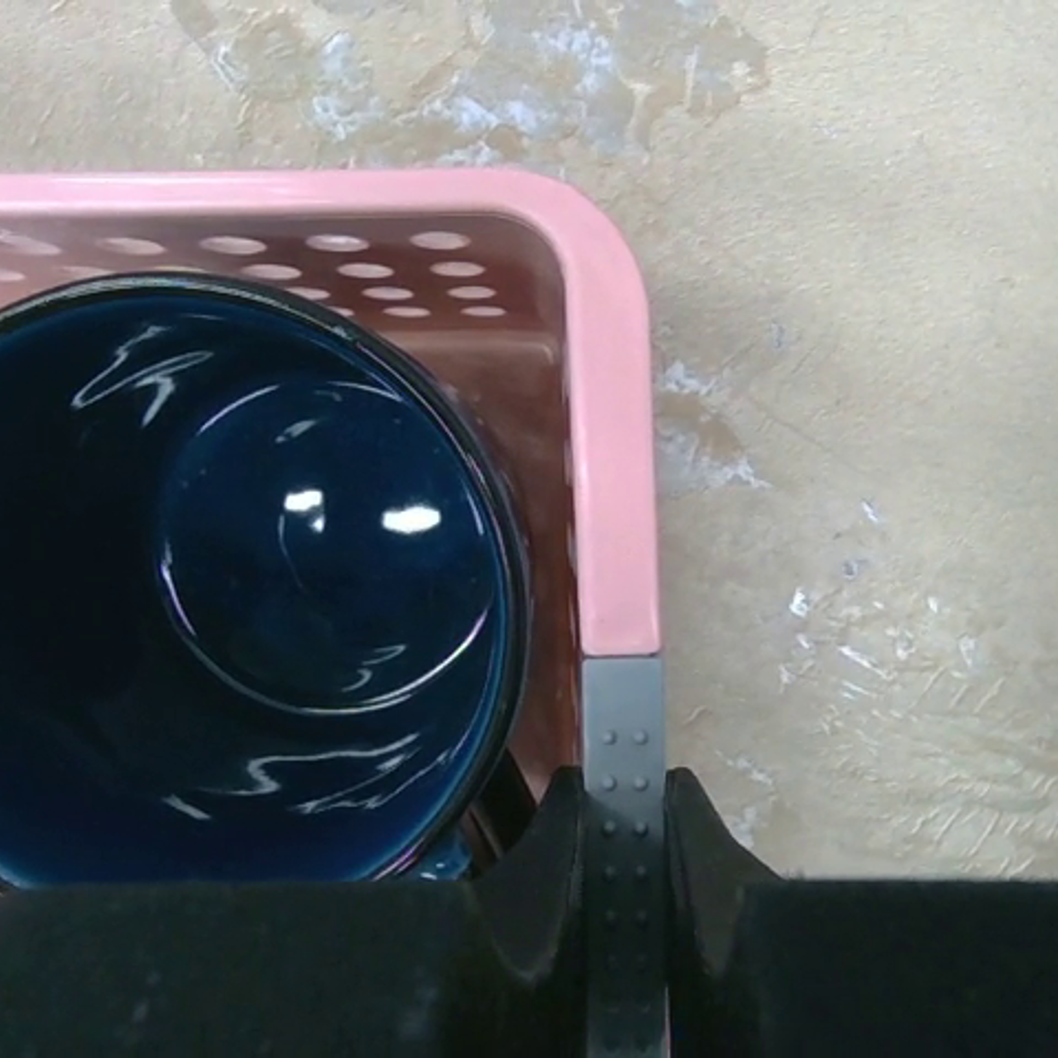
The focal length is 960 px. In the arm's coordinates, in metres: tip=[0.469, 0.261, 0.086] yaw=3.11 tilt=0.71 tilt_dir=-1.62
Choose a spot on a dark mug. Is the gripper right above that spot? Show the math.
Dark mug: pixel (173, 552)
Spot straight below the gripper: (627, 695)
Error right in the picture ≈ -0.090 m
Error up in the picture ≈ 0.032 m
Picture right, in the arm's axes = (cos(yaw), sin(yaw)) = (cos(3.11), sin(3.11)) = (-1.000, 0.032)
Picture up, in the arm's axes = (-sin(yaw), cos(yaw)) = (-0.032, -1.000)
Move = error right · picture right + error up · picture up = -0.090 · (-1.000, 0.032) + 0.032 · (-0.032, -1.000) = (0.089, -0.035) m
Target = tip + move = (0.469, 0.261) + (0.089, -0.035) = (0.558, 0.226) m
Distance to move = √(0.089² + (-0.035)²) = 0.096 m
Lined up (within 0.02 m)? 0.096 ≥ 0.02, so no
